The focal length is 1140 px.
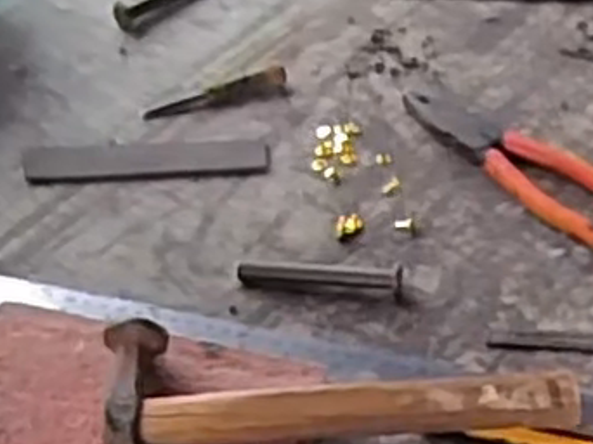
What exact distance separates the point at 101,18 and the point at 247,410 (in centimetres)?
37.1

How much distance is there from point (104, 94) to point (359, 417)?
1.023 feet

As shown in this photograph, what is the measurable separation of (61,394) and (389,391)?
169 mm

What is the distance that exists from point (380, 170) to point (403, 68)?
0.328 feet

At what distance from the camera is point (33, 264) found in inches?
26.28

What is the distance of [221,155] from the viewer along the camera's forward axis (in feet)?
2.381

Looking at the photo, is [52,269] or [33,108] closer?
[52,269]

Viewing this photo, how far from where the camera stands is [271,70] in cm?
76.2

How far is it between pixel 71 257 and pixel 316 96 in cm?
20.3

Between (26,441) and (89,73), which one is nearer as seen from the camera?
(26,441)

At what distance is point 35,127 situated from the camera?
0.741 metres

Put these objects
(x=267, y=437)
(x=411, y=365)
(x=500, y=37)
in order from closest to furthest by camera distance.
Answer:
(x=267, y=437)
(x=411, y=365)
(x=500, y=37)

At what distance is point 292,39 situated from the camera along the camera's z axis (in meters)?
0.804

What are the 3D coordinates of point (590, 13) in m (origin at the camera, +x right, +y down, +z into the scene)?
(0.213, -0.151, 0.820)

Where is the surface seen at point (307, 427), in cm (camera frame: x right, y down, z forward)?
(0.6, 10.2, 56.3)

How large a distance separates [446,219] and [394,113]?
9.6 cm

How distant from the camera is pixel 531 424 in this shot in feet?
1.902

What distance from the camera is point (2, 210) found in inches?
27.58

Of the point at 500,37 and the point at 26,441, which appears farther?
the point at 500,37

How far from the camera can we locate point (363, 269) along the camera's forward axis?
0.655m

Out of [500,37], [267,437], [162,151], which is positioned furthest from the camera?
[500,37]

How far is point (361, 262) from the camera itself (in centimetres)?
67.2

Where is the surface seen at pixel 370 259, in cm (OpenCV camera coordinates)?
(4.4, 2.2, 67.3)
